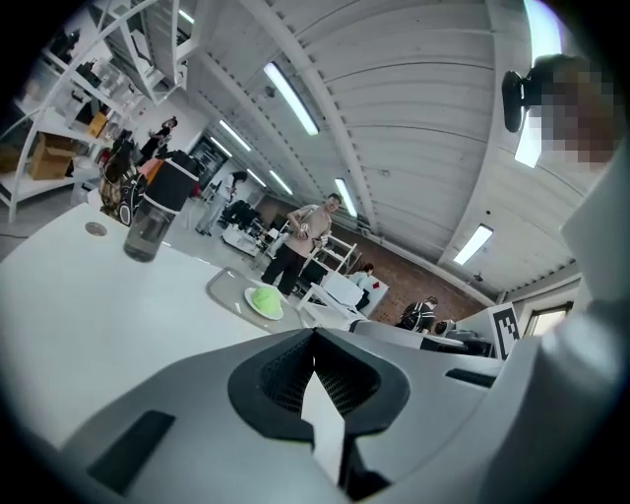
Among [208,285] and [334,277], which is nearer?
[208,285]

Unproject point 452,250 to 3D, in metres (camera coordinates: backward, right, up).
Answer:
(-2.215, 2.633, 0.040)

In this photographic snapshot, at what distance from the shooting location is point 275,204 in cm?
560.2

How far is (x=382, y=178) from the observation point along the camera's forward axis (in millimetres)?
2428

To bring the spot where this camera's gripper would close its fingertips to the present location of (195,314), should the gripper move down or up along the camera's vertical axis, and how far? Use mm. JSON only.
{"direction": "down", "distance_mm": 76}

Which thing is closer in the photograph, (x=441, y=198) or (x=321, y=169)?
(x=441, y=198)

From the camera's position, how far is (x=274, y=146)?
11.928 feet

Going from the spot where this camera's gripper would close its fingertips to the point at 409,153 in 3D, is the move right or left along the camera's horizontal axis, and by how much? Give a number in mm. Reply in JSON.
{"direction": "right", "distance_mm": 1317}

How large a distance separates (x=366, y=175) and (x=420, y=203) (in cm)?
114.2

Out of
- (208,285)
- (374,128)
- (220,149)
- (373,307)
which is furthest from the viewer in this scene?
(220,149)

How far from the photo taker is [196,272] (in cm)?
37.1

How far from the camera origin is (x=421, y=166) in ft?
5.42

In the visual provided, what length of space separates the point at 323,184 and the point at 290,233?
9.299ft

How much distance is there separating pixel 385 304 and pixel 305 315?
2165 millimetres

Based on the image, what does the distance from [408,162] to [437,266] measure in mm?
2540

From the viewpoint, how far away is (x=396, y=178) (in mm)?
2193

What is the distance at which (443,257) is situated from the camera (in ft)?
8.55

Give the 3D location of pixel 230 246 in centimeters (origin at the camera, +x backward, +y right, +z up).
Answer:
(-342.5, -205.0, 15.1)

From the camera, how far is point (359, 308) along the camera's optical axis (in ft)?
9.88

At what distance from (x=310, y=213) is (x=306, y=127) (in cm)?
137.3

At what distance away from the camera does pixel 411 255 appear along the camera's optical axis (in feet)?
10.85

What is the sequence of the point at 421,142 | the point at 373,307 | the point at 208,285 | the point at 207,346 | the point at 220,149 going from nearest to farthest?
the point at 207,346 < the point at 208,285 < the point at 421,142 < the point at 373,307 < the point at 220,149

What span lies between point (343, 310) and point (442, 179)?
219.9 centimetres

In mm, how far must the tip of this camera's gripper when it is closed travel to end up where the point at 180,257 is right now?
482

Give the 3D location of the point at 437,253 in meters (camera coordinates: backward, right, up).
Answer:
(-3.037, 3.052, -0.020)

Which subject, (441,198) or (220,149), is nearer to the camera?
(441,198)

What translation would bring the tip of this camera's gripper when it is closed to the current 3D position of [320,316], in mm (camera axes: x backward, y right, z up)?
(-1343, 65, -602)
